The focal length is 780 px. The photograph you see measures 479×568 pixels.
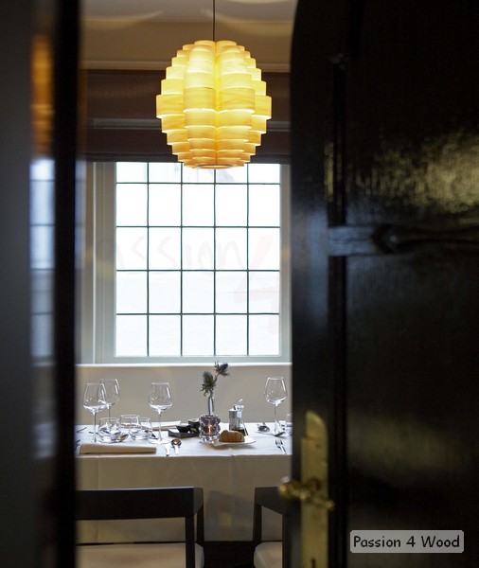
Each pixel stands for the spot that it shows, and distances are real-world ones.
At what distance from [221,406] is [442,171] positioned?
3.93 meters

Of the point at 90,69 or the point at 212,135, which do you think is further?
the point at 90,69

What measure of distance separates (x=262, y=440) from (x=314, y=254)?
79.7 inches

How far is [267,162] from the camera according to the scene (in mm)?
5465

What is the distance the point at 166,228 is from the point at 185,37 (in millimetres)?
1401

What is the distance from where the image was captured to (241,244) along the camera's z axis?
5891 millimetres

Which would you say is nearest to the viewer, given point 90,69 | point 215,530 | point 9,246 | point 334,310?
point 9,246

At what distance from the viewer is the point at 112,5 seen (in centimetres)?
490

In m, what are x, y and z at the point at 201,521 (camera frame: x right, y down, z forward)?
(-0.15, 0.92, 3.03)

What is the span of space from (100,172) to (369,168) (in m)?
4.45

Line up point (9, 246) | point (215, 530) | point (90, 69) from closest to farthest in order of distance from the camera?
1. point (9, 246)
2. point (215, 530)
3. point (90, 69)

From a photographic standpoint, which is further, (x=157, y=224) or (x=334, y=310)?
(x=157, y=224)

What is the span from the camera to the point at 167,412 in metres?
5.38

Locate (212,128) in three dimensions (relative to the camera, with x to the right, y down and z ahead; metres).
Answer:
(-0.11, -0.65, 3.28)

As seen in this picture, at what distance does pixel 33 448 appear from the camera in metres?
1.12

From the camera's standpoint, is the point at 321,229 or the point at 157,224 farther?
the point at 157,224

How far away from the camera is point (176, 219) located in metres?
5.85

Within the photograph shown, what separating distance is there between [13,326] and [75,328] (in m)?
0.13

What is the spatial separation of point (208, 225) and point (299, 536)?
4474mm

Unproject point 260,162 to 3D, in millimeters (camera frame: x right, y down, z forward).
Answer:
(149, -848, 5441)

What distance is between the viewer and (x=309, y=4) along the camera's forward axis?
1.52 meters

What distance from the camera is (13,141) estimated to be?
1117 mm

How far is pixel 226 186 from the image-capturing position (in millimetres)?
5883
